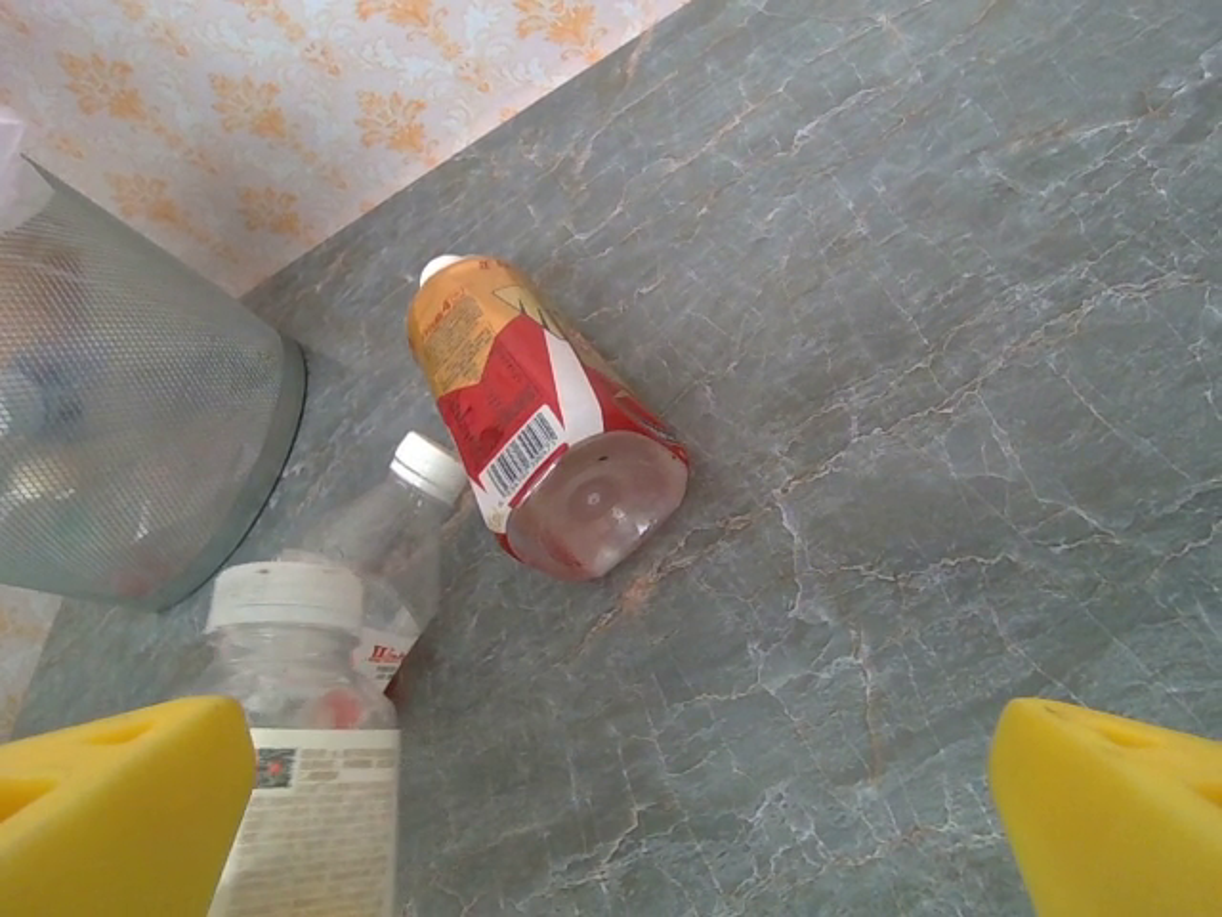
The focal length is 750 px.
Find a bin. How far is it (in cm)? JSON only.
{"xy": [134, 423], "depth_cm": 39.6}
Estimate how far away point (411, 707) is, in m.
0.312
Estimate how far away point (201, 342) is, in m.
0.432
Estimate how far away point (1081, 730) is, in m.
0.079
